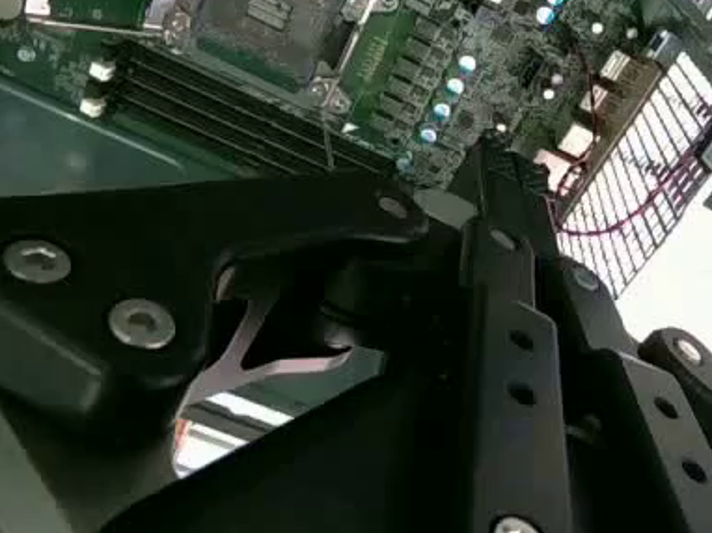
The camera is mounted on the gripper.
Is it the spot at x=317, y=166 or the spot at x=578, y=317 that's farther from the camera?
The spot at x=317, y=166.
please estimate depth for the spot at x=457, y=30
33.4 cm.
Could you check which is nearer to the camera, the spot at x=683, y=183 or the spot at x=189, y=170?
The spot at x=683, y=183.
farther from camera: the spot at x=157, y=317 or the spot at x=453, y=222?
The spot at x=453, y=222.
